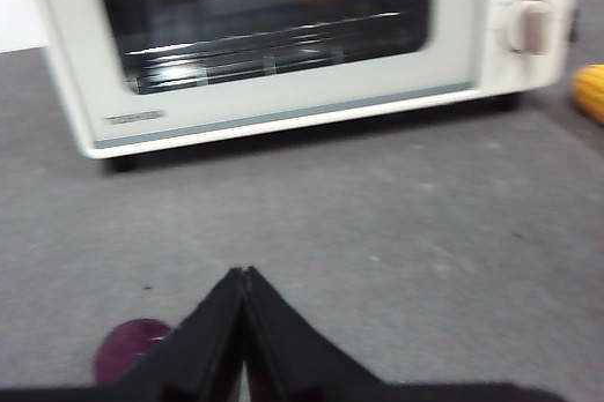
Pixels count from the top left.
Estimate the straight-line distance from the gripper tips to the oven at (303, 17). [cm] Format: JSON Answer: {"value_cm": 27.7}
